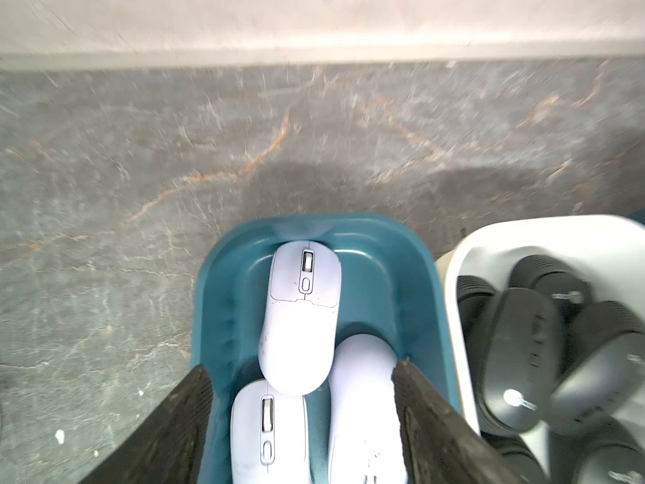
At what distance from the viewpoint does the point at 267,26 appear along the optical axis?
276mm

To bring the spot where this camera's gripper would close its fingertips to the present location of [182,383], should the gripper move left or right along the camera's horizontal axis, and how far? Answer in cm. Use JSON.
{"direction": "left", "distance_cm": 3.5}

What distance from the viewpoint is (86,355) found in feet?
0.740

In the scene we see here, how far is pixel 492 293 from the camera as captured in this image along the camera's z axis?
22.8 cm

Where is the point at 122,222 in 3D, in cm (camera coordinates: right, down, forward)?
(-19.2, -1.8, 24.5)

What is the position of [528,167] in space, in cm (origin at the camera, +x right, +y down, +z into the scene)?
(20.1, -6.9, 28.1)

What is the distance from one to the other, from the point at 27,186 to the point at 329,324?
0.318 m

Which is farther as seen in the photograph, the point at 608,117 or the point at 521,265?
the point at 608,117

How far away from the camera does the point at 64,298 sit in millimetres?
232

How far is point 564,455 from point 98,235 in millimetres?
422

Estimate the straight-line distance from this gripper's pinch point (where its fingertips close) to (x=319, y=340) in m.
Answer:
0.105

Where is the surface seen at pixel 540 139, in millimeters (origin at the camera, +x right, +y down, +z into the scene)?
(218, -97, 287)

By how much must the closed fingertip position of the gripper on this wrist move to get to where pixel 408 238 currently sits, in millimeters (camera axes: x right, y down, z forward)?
(66, -49, 95)

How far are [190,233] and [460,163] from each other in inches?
10.65

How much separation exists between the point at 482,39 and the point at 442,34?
0.048 meters

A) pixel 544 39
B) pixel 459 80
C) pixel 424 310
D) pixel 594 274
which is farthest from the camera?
pixel 544 39

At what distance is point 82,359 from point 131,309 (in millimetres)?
55

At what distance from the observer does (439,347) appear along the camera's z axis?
18.5 cm

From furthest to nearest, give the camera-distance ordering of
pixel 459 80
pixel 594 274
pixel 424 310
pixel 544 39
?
pixel 544 39, pixel 459 80, pixel 594 274, pixel 424 310

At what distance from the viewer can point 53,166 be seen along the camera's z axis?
0.250 m

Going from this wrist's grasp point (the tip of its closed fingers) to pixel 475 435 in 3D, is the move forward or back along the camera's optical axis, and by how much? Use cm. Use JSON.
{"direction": "back", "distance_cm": 3.4}

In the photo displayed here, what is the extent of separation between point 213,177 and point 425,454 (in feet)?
0.828

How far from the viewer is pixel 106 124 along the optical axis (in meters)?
0.260

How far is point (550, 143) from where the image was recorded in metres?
0.287

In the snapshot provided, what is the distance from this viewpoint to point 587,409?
0.205m

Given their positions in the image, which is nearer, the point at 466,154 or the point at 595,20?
the point at 466,154

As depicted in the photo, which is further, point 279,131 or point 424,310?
point 279,131
